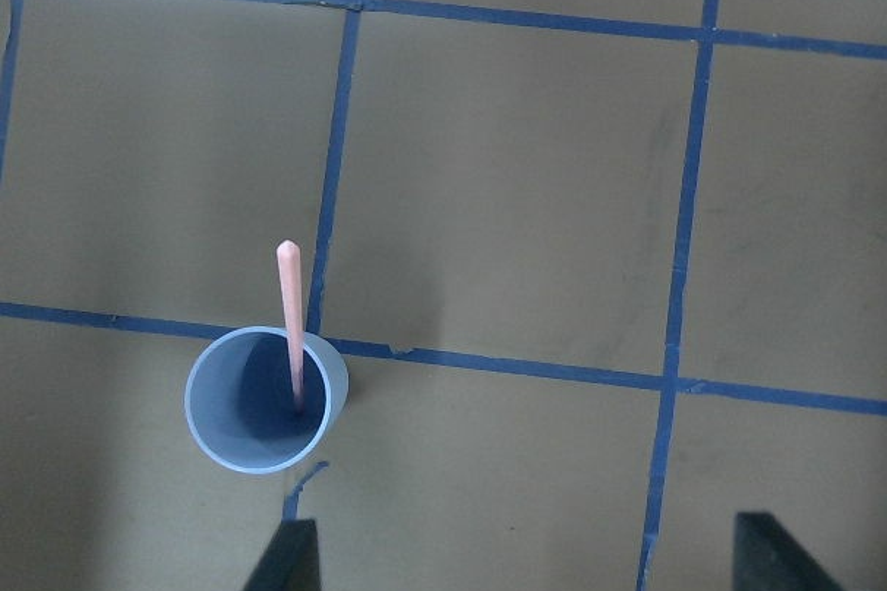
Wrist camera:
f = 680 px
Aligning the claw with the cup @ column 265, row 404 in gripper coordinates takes 148 mm to the left and 53 mm down.
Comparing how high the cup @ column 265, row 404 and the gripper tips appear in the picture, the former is higher.
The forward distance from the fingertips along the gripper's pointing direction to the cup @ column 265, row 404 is 281 mm.
